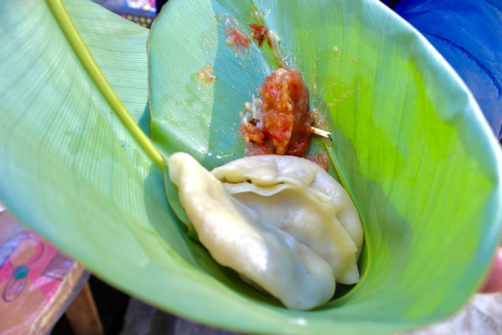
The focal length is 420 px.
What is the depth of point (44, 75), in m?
0.17
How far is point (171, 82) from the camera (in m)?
0.21
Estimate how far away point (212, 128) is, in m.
0.20
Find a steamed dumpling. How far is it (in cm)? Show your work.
Location: (250, 239)
Edges: (167, 164), (324, 302)
Apparent size = √((324 − 167)² + (302 − 164)²) = 209 px
Actual size ≈ 8.0 cm
Depth = focal length × actual size ÷ apparent size = 420 × 8.0 ÷ 209 = 16.1 cm
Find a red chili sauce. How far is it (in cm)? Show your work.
Location: (280, 116)
Edges: (269, 153), (293, 70)
Apparent size = √((293 − 269)² + (153 − 70)²) = 86 px
Actual size ≈ 4.2 cm
Depth = focal length × actual size ÷ apparent size = 420 × 4.2 ÷ 86 = 20.5 cm
